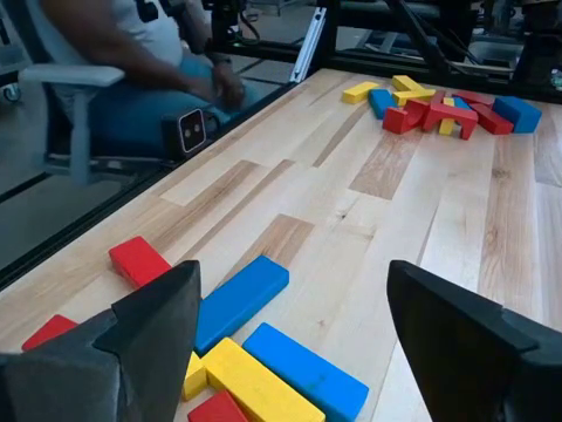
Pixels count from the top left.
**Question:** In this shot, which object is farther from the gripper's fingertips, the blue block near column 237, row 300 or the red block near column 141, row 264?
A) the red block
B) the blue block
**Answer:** A) the red block

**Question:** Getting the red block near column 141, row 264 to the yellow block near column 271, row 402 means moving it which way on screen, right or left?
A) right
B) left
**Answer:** A) right

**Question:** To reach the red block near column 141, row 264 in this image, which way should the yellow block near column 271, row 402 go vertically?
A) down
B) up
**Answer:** B) up

